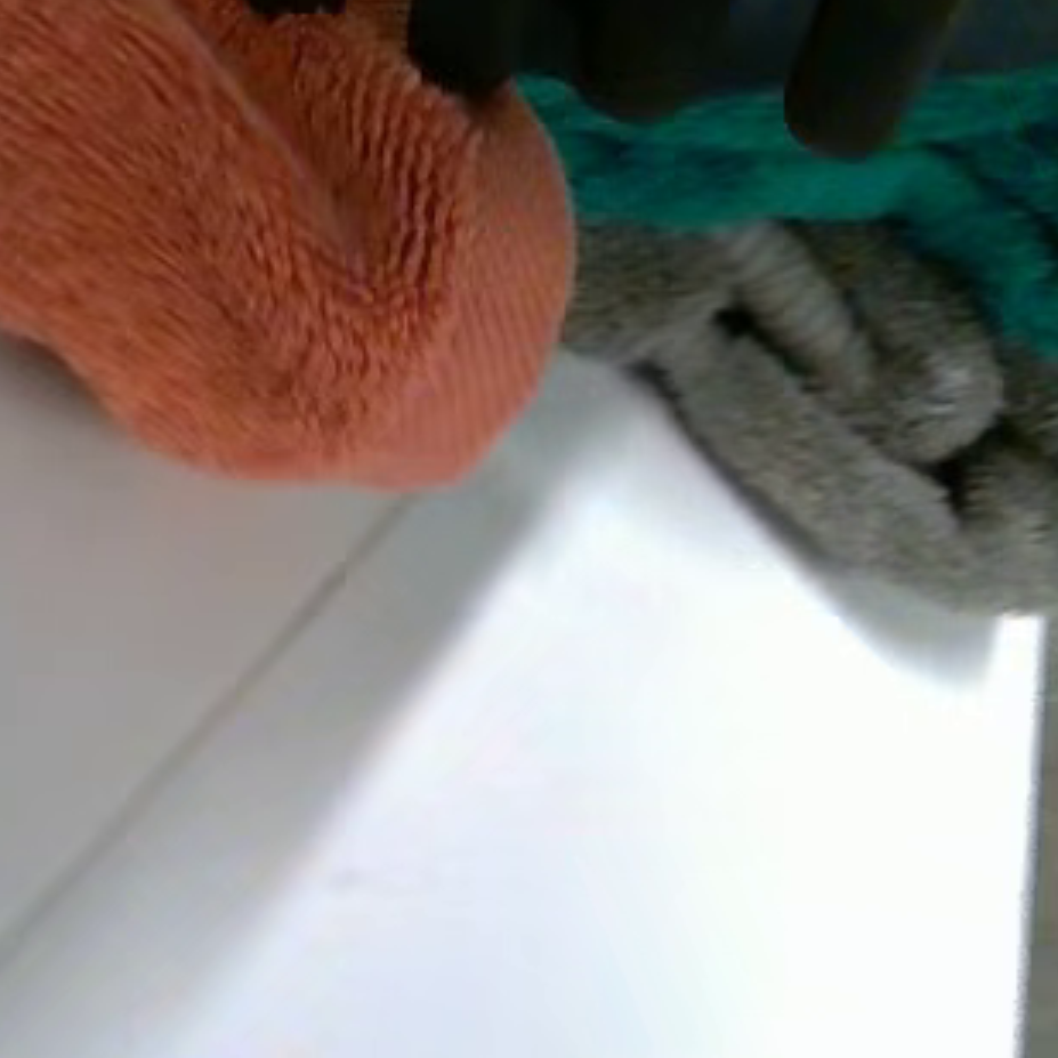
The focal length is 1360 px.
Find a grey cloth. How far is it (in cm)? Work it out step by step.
Position in the image: (967, 470)
Edge pixels: (787, 526), (936, 272)
Apparent size = √((936 - 787)² + (526 - 272)²) = 294 px
Physical size ≈ 5.1 cm
Distance from the camera = focal length × physical size / apparent size = 1360 × 5.1 / 294 = 23.6 cm
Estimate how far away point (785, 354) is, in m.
0.241
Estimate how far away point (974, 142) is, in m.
0.211
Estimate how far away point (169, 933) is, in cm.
13.5
